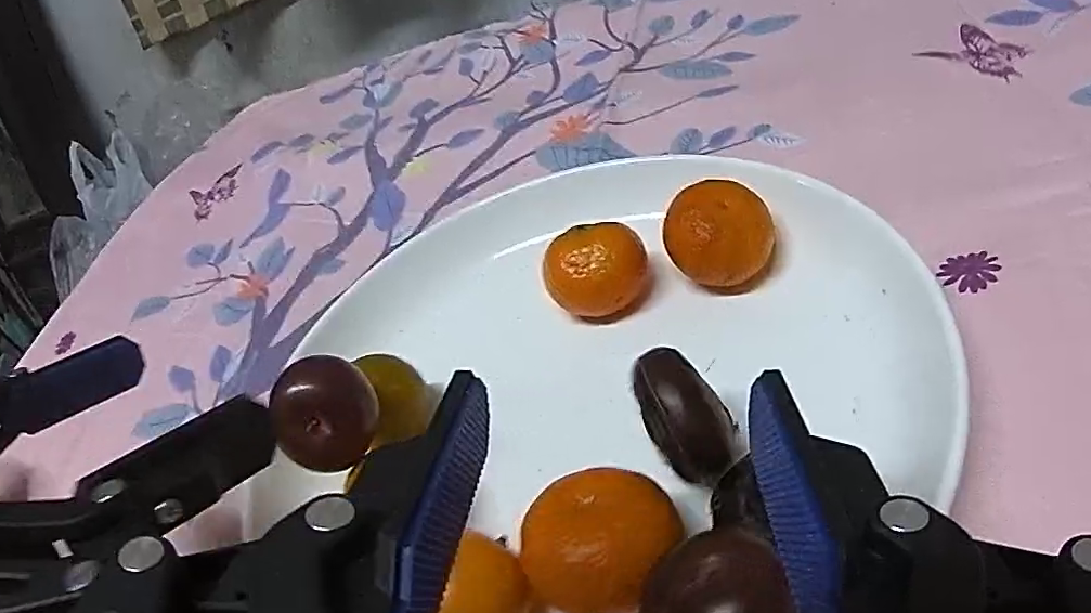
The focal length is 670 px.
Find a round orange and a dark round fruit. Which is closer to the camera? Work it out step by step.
Round orange: at (722, 236), depth ≈ 25.2 cm
Dark round fruit: at (715, 608), depth ≈ 12.6 cm
Compare the depths: 12.6 < 25.2
Closer: dark round fruit
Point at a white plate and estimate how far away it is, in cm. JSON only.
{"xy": [847, 314], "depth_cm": 23.3}
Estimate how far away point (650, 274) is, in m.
0.284
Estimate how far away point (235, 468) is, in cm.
12.7
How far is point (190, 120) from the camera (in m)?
1.037
